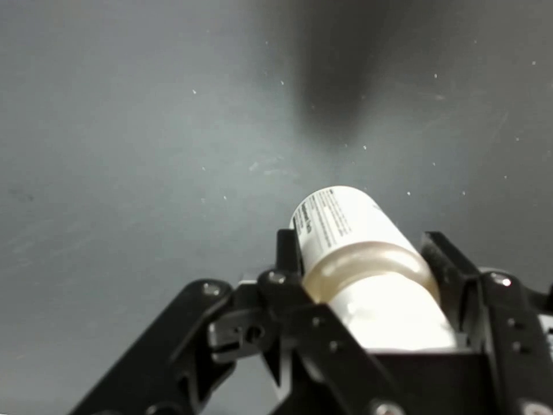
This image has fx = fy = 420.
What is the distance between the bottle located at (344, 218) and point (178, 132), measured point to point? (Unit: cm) It's about 19.5 centimeters.
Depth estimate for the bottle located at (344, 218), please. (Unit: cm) That's 17.4 centimeters.
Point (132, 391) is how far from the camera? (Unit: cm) About 8.2 centimeters from the camera.
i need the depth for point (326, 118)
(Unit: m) The camera is 0.321 meters from point (326, 118).
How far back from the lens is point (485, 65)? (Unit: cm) The camera is 30.3 centimeters from point (485, 65).
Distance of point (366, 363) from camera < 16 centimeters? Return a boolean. true
